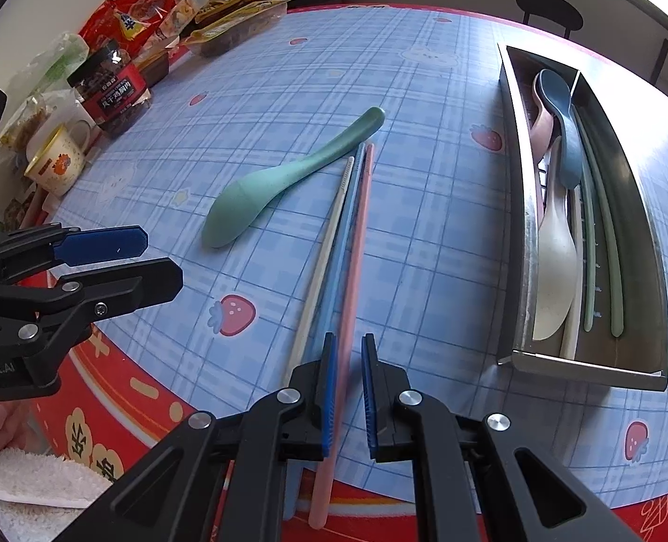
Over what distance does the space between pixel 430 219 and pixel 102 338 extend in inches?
9.77

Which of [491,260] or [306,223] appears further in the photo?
[306,223]

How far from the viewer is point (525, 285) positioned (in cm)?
9.1

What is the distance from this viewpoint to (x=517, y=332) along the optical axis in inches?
3.36

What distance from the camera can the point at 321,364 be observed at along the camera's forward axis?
0.324 ft

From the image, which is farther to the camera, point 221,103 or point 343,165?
point 221,103

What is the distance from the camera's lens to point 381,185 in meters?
0.17

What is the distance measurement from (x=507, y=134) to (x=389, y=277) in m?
0.15

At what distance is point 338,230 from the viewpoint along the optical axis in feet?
0.53

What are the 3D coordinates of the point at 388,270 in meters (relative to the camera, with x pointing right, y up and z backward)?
(0.028, 0.000, -0.148)

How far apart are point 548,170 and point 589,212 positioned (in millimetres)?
42

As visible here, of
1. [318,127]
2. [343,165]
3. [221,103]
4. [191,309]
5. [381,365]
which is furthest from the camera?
[221,103]

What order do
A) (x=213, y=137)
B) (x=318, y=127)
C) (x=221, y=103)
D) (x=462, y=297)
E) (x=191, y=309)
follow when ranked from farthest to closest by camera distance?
1. (x=221, y=103)
2. (x=213, y=137)
3. (x=318, y=127)
4. (x=191, y=309)
5. (x=462, y=297)

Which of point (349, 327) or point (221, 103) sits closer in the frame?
point (349, 327)

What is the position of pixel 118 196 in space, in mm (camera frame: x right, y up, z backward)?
(-226, 76, -234)

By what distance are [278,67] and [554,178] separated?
0.31m

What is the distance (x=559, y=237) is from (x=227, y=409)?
0.653ft

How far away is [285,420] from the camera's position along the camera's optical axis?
0.07 metres

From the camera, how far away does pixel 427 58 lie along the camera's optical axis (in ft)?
0.78

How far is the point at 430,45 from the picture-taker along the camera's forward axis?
0.25m

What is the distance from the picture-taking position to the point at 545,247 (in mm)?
118

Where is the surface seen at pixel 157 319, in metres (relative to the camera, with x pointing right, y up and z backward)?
(-0.116, -0.032, -0.163)

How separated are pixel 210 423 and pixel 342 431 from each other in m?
0.07
